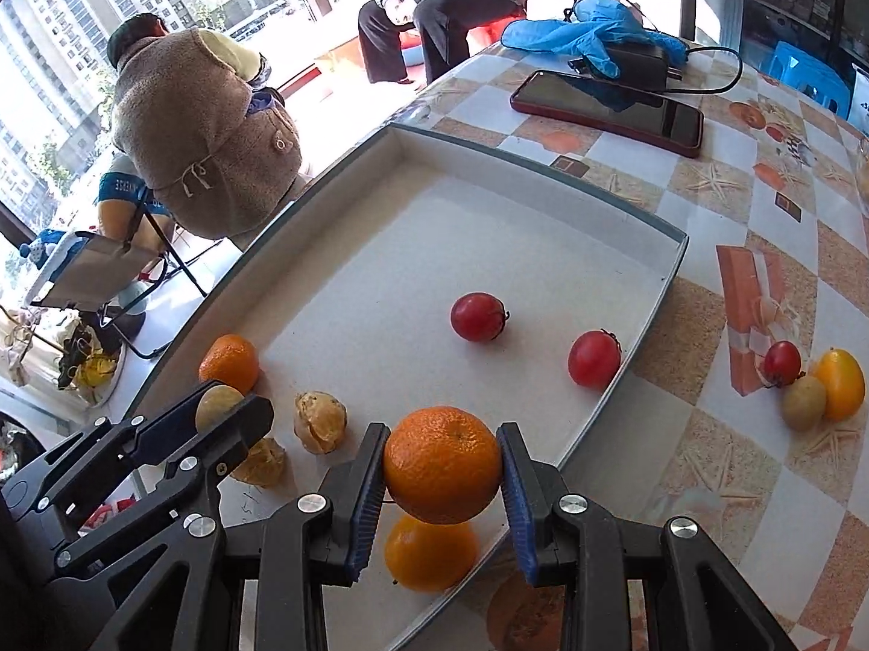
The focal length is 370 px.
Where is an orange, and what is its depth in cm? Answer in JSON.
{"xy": [440, 463], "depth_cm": 9.2}
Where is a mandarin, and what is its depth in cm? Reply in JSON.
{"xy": [229, 362], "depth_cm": 17.3}
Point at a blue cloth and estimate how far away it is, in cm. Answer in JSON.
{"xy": [554, 38], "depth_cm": 26.9}
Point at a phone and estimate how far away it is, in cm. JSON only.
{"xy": [655, 120], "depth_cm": 22.0}
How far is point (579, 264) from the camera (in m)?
0.186
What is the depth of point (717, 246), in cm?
17.3
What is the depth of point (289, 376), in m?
0.195
